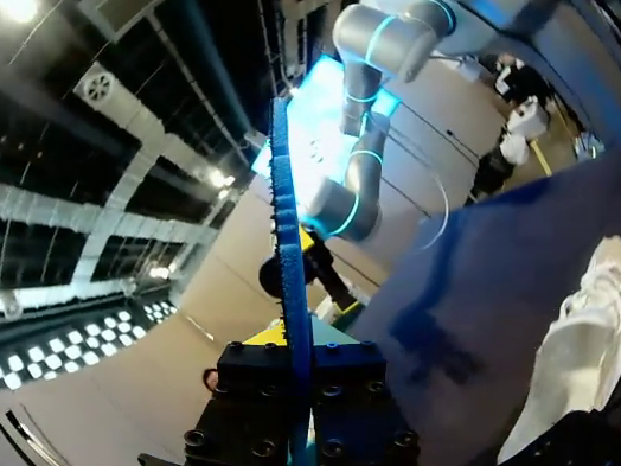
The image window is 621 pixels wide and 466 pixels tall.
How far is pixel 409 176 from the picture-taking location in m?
2.15

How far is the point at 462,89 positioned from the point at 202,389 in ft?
13.36

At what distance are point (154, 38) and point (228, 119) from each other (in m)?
2.76

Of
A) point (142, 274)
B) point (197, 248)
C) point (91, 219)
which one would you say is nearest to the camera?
point (91, 219)

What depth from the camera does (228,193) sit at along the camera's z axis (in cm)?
676.0

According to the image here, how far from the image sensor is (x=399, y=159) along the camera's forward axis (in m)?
2.15

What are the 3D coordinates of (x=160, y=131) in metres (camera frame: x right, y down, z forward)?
(-2.816, -1.888, 3.814)

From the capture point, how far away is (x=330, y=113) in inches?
61.29

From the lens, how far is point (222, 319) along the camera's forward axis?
252.6 centimetres

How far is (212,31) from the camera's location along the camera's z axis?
3179mm

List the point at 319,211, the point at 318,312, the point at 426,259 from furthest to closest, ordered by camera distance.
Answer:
the point at 318,312
the point at 426,259
the point at 319,211

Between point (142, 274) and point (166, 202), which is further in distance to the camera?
point (142, 274)

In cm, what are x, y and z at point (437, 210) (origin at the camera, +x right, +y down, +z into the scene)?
(119.9, -20.1, 213.8)

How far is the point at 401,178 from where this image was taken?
215.8 cm

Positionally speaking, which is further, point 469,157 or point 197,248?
point 197,248

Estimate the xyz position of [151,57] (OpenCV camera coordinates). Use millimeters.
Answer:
(-2683, -2921, 2791)

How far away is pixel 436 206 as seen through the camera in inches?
84.22

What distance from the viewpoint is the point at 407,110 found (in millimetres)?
2121

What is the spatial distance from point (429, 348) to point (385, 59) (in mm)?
578

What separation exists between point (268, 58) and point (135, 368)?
20.222ft

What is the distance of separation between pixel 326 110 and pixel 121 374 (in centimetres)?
265.7

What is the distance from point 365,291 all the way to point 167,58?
471.5cm

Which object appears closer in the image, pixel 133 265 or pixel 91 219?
pixel 91 219
